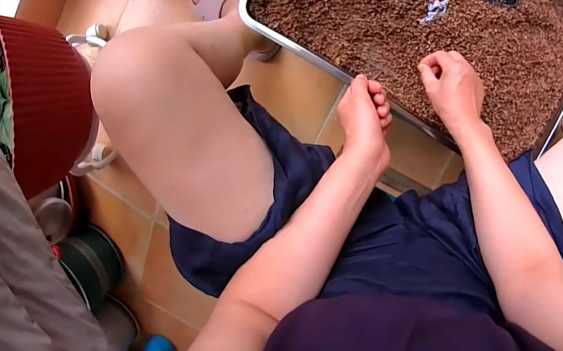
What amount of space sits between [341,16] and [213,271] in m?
0.42

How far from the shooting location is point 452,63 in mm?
405

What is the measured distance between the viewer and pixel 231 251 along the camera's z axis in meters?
0.37

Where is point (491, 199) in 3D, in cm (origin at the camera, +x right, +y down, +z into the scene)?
(25.3, 3.5, 35.2)

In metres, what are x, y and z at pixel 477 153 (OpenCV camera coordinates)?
(0.244, -0.024, 0.372)

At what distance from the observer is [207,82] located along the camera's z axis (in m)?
0.36

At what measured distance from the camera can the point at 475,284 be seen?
1.104ft

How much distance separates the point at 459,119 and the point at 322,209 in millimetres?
218

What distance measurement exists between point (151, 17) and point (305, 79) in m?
0.43

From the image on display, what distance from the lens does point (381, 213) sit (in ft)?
1.46

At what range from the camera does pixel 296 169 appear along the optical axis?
37.9 cm

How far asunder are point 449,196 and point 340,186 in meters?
0.16

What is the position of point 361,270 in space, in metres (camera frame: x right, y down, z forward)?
(0.085, 0.108, 0.359)

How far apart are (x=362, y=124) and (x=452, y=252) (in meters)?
0.20

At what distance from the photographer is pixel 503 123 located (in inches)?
18.95

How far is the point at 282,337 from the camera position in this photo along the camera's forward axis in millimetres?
285

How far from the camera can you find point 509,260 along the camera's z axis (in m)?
0.31
